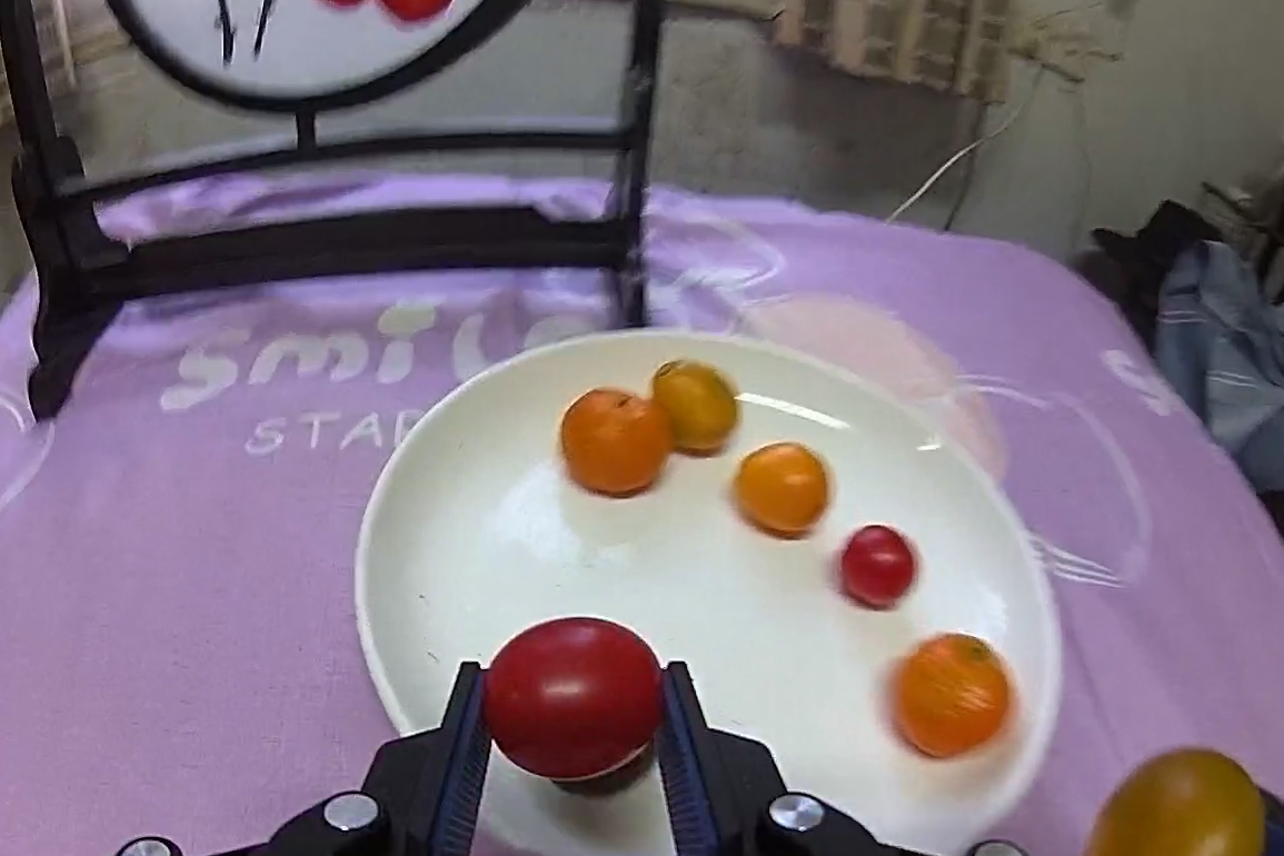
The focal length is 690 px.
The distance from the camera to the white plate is 256 mm.
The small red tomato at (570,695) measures 29 mm across.
